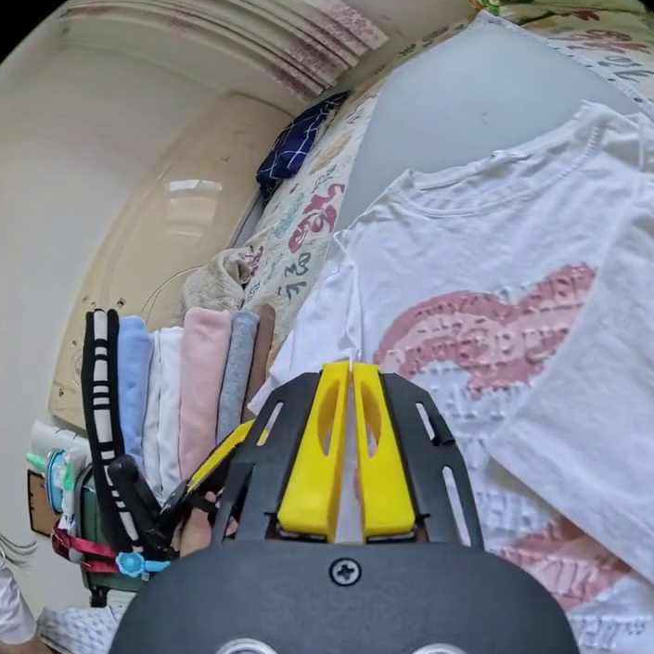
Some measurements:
Question: in the picture how much farther away the point at column 197, row 318 is than the point at column 540, row 289
A: 14.3in B: 20.0in C: 10.2in
Answer: A: 14.3in

Question: Kindly provide the distance between the point at column 131, row 377 and the point at column 154, row 290.
A: 179.0in B: 82.8in C: 38.3in D: 17.7in
Answer: C: 38.3in

Question: How much farther into the scene does the point at column 229, row 148 lie than the point at column 154, row 290?
A: 20.5in B: 38.0in C: 11.1in D: 6.0in
Answer: C: 11.1in

